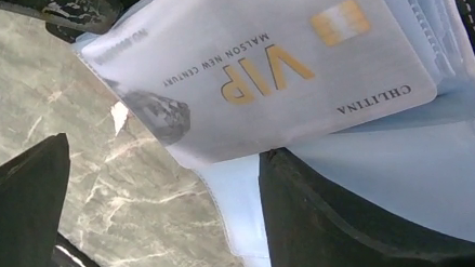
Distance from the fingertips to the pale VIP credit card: five centimetres.
